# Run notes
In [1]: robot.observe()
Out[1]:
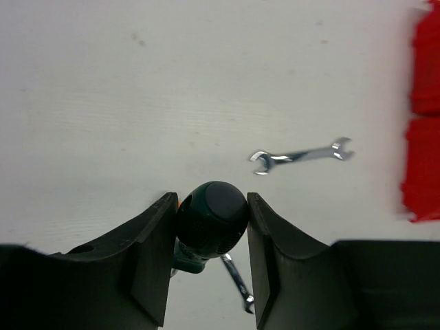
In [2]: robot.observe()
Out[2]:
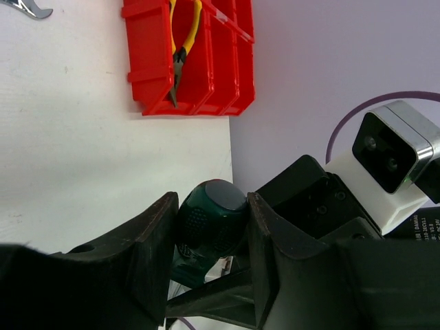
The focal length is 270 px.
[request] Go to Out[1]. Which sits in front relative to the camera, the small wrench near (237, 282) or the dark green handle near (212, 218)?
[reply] dark green handle
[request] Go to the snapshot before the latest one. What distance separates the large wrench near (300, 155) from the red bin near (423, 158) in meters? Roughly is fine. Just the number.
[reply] 0.22
